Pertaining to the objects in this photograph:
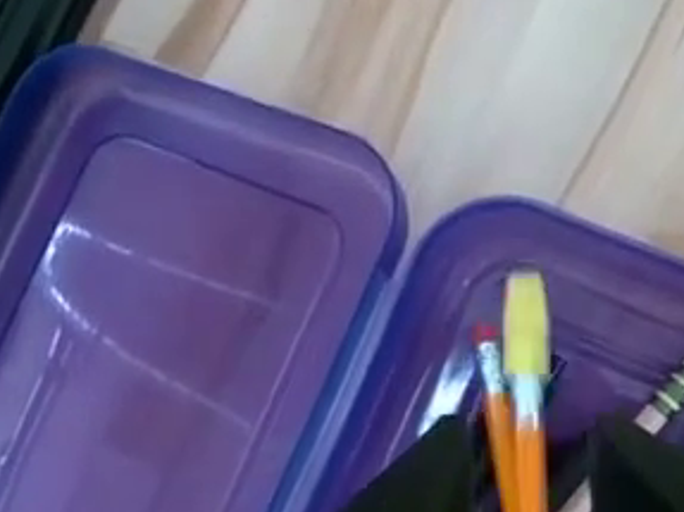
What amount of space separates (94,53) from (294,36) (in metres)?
0.06

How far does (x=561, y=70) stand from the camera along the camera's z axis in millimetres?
222

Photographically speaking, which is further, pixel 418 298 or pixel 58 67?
pixel 58 67

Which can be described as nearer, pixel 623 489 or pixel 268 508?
pixel 623 489

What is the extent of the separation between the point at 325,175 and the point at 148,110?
0.07m

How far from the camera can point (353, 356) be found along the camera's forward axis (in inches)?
7.97

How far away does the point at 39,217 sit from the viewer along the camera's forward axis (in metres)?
0.26

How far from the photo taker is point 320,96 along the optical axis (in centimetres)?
24.2

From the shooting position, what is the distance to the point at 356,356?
7.96 inches

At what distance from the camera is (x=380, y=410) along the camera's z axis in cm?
20.5

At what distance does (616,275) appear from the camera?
0.594 feet

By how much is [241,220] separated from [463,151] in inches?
2.70

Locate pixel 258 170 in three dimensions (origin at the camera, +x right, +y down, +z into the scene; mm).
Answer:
(-23, -24, 232)

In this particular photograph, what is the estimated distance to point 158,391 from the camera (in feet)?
0.78

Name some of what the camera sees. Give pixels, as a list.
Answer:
- orange pencil (527, 427)

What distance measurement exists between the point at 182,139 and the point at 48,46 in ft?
0.18

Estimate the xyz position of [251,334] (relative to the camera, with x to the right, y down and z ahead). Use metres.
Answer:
(-0.025, 0.023, 0.231)
